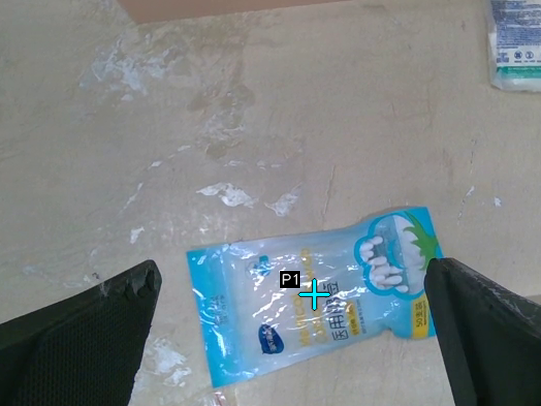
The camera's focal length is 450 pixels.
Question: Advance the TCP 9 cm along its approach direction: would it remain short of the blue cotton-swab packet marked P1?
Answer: no

